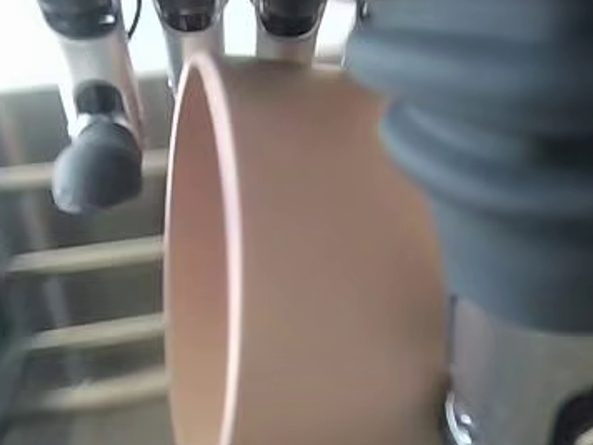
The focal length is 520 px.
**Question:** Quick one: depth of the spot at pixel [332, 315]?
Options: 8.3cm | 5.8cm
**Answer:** 8.3cm

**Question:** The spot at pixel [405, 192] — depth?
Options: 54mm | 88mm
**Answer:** 88mm

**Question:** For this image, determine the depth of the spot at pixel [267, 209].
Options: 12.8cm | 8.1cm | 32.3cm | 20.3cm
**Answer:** 8.1cm

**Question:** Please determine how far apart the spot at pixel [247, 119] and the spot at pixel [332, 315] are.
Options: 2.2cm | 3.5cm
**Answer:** 3.5cm

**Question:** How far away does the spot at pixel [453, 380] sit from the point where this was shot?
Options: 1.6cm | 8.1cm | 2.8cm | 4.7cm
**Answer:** 8.1cm

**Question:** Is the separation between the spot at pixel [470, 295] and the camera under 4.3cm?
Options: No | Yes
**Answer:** No

